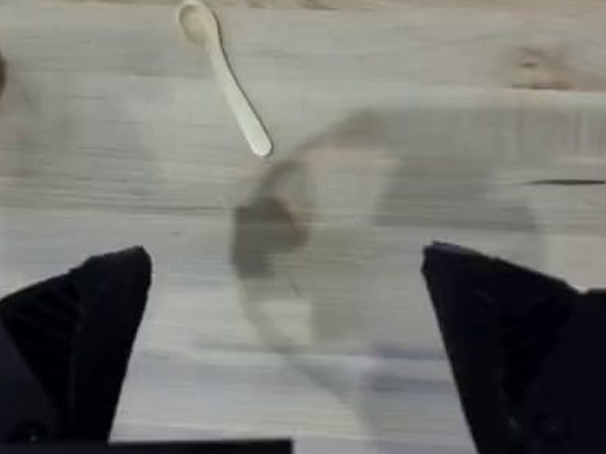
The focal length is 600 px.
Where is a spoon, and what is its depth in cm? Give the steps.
Pixel: (196, 18)
Opposite edges: (187, 1), (265, 155)
Apparent span = √((265 − 187)² + (155 − 1)²) = 173 px
Actual span ≈ 11.1 cm
Distance = focal length × actual span / apparent span = 600 × 11.1 / 173 = 38.5 cm
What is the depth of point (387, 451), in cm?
41.0
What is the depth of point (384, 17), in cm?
38.4
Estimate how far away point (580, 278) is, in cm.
39.5
